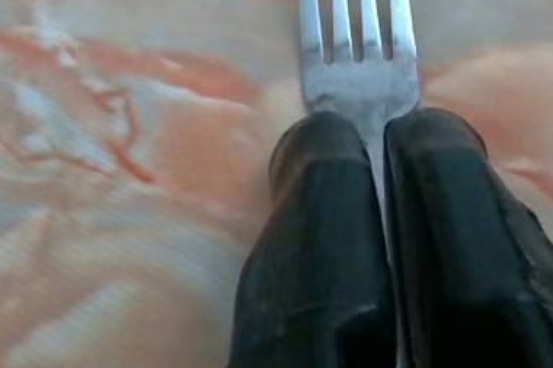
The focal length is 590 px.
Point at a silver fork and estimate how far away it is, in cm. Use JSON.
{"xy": [368, 86], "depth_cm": 12.4}
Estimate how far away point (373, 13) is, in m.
0.135
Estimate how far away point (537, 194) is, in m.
0.104
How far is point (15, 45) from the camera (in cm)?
13.8
